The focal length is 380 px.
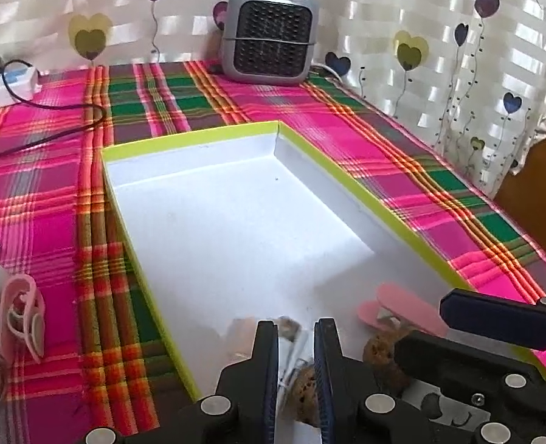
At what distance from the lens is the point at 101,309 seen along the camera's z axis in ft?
0.596

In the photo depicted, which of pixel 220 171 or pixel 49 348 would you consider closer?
pixel 49 348

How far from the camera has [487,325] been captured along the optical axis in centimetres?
13.6

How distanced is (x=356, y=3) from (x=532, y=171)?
2.182ft

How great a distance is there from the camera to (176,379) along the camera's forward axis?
15.9 cm

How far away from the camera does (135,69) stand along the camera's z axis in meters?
0.484

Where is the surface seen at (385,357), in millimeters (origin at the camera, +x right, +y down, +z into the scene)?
(51, 62, 158)

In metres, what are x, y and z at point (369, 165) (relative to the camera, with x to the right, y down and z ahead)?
(0.090, -0.054, 0.343)

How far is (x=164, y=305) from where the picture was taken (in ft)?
0.624

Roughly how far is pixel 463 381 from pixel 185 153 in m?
0.239

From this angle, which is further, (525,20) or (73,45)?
(525,20)

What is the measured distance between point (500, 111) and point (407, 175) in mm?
575

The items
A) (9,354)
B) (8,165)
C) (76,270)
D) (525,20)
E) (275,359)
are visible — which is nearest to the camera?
(275,359)

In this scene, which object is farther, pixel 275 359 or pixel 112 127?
pixel 112 127

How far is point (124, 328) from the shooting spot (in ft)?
0.575

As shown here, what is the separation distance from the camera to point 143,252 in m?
0.217

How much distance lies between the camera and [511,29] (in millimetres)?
602

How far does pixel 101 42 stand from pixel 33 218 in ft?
1.156

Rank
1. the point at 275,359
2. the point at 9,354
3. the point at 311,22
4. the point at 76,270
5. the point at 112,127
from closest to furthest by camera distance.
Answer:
1. the point at 275,359
2. the point at 9,354
3. the point at 76,270
4. the point at 112,127
5. the point at 311,22

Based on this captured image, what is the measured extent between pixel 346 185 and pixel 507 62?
68.8cm

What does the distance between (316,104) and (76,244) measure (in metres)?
0.338

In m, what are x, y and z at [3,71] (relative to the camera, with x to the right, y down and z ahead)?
(-0.363, -0.204, 0.377)

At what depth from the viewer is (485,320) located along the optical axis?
5.36 inches
